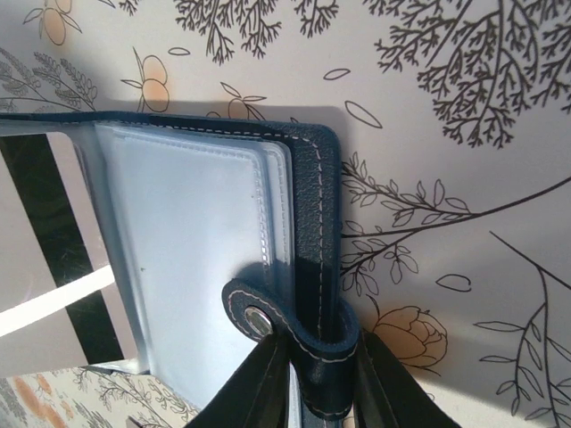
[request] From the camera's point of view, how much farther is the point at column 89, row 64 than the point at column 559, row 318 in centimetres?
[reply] 5.7
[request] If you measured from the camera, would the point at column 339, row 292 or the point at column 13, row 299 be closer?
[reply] point at column 339, row 292
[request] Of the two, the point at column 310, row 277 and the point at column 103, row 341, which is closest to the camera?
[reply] point at column 310, row 277
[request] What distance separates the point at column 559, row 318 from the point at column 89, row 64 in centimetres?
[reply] 14.0
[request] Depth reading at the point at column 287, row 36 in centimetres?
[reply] 8.0
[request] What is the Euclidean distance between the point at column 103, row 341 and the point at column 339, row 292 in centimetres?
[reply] 9.7
